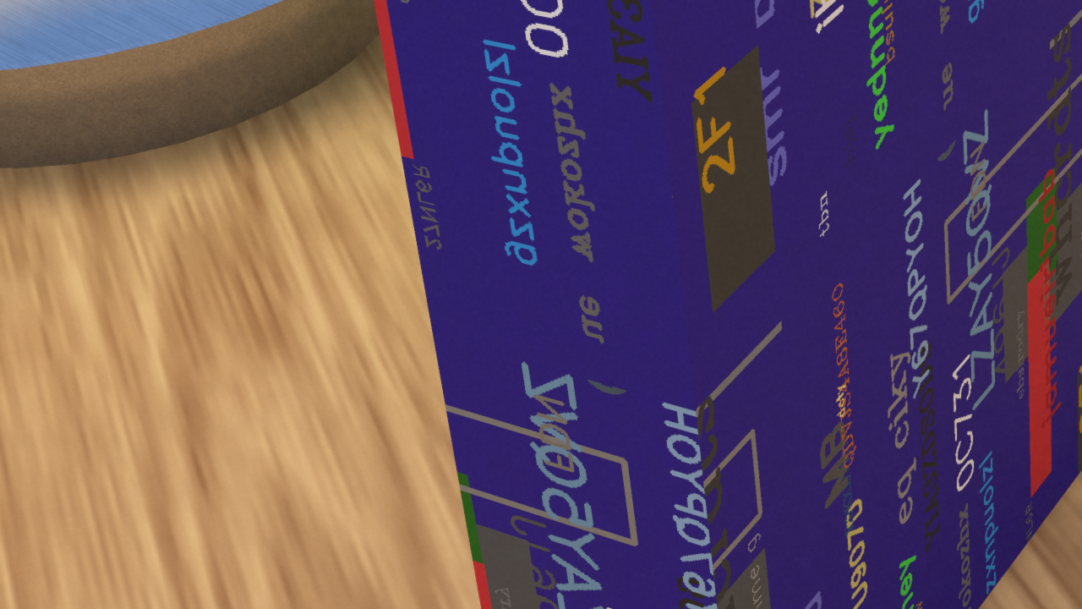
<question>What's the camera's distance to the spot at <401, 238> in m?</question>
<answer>Approx. 0.673 meters.</answer>
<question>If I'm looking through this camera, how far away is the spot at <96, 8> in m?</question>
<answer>Approx. 0.816 meters.</answer>
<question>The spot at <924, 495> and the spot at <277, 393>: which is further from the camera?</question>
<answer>The spot at <277, 393>.</answer>
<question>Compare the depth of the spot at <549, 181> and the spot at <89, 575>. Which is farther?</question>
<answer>The spot at <89, 575>.</answer>
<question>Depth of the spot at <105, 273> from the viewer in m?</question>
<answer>Approx. 0.677 meters.</answer>
